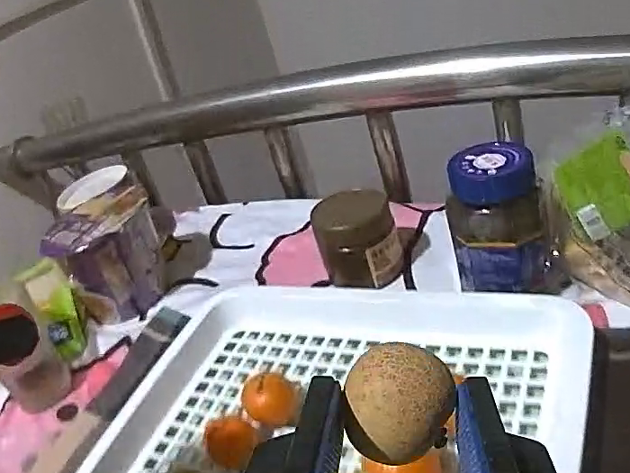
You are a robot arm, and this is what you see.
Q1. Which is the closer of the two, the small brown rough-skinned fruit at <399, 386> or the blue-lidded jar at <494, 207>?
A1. the small brown rough-skinned fruit

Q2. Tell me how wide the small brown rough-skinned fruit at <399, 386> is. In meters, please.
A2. 0.024 m

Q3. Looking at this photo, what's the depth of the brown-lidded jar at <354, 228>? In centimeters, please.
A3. 46.3 cm

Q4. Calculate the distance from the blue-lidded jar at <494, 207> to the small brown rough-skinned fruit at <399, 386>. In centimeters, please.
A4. 27.4 cm

